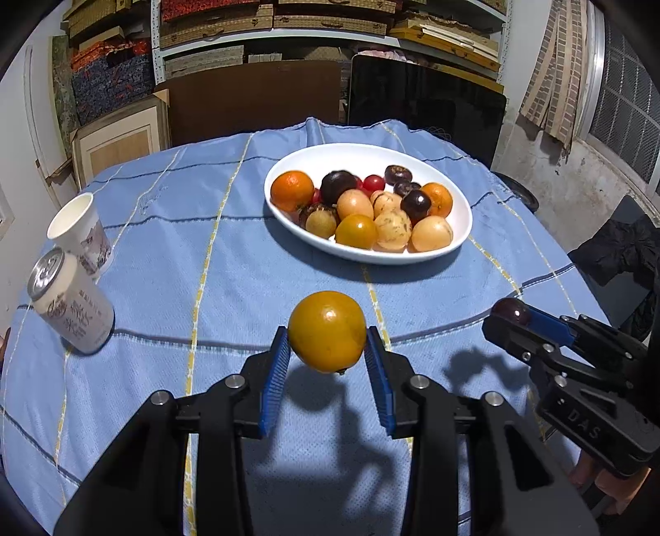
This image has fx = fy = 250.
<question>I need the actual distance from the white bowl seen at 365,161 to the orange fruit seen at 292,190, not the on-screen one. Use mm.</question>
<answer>The vector from the white bowl seen at 365,161 to the orange fruit seen at 292,190 has a length of 191 millimetres.</answer>
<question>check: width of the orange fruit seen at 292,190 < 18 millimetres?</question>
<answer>No.</answer>
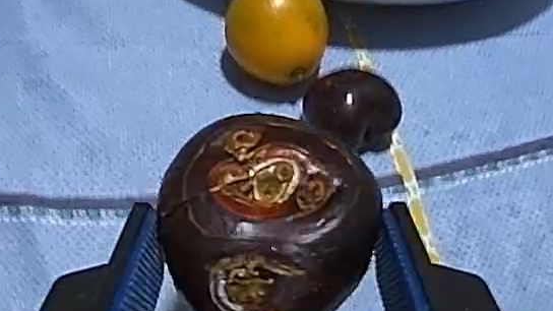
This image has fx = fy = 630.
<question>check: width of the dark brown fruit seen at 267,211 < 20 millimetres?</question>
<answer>No.</answer>
